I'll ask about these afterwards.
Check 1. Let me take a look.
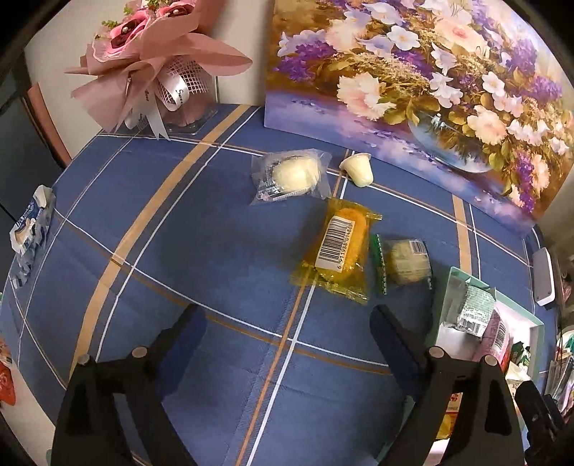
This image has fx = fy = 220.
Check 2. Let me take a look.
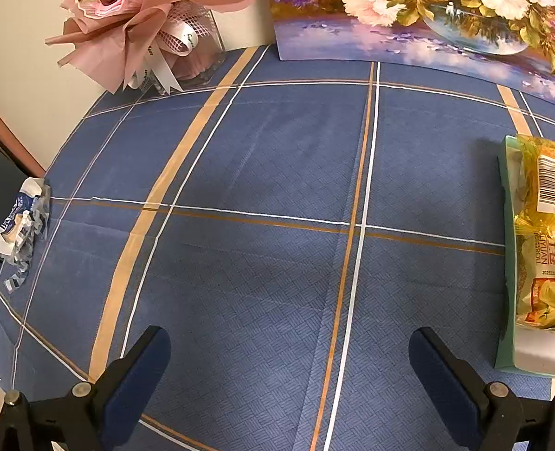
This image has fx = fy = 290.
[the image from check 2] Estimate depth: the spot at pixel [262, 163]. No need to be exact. 302 millimeters
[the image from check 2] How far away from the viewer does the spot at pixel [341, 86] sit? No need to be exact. 348 millimeters
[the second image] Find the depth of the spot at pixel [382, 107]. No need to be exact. 310 millimeters
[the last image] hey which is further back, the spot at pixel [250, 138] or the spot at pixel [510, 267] The spot at pixel [250, 138]
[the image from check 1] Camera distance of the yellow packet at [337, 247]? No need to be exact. 192 millimeters
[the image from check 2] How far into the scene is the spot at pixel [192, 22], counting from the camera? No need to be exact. 313 millimeters
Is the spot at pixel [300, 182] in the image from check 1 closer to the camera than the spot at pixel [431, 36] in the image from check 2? Yes
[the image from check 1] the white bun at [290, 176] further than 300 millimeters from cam No
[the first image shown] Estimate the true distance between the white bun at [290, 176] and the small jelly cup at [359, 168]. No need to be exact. 98 millimeters
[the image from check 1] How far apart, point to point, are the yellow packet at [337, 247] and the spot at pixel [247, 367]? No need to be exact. 138 millimeters
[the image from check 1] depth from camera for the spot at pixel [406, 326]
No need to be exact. 199 millimeters
